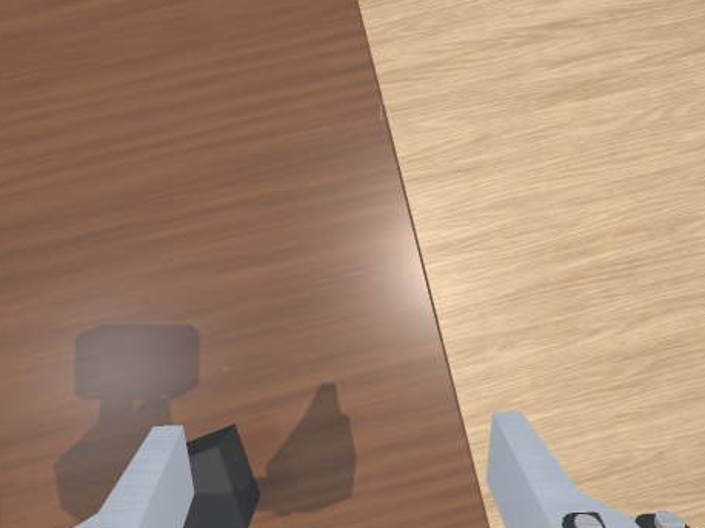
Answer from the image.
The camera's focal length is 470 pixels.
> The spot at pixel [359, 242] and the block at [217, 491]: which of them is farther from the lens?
The spot at pixel [359, 242]
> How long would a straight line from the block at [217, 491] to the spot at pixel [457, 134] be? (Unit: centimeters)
~118.7 cm
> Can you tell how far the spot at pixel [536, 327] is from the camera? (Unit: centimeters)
~123.1 cm
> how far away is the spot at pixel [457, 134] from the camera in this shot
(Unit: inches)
~49.7 in
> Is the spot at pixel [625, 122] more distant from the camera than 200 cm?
No
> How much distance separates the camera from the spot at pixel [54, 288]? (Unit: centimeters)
~26.6 cm
